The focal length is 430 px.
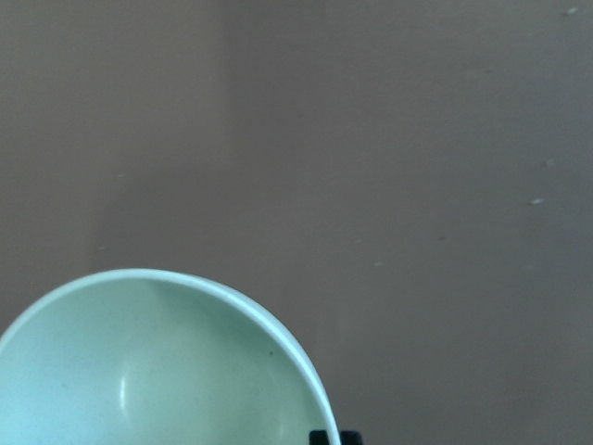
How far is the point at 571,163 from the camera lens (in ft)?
0.641

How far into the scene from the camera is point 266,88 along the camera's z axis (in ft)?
0.754

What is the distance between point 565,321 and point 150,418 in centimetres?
19.3

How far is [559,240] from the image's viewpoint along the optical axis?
0.198 meters

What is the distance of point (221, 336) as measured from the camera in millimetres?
189

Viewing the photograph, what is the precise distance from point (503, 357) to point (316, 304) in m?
0.094

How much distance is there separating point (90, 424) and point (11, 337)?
48 mm

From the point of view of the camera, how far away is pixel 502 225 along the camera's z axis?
20.3cm

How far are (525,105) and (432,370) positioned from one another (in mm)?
135

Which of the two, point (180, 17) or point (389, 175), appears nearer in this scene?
point (389, 175)

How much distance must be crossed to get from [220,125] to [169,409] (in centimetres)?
14.5

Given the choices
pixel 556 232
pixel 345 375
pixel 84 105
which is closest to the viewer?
pixel 556 232

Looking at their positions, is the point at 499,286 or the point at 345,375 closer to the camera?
the point at 499,286

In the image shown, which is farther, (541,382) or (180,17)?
(180,17)

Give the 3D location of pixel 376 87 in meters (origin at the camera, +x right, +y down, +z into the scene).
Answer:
(0.040, -0.067, 0.216)

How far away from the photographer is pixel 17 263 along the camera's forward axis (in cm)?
27.4

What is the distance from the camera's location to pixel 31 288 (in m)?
0.272

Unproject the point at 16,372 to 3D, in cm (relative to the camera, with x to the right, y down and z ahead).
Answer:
(-11.4, 6.1, 17.3)

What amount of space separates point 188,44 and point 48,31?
9.6 centimetres

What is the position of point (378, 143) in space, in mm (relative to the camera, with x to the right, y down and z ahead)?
(41, -39, 217)

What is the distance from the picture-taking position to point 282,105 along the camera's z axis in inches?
8.97

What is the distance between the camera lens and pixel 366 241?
8.66 inches

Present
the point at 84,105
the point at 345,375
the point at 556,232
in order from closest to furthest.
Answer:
the point at 556,232
the point at 345,375
the point at 84,105
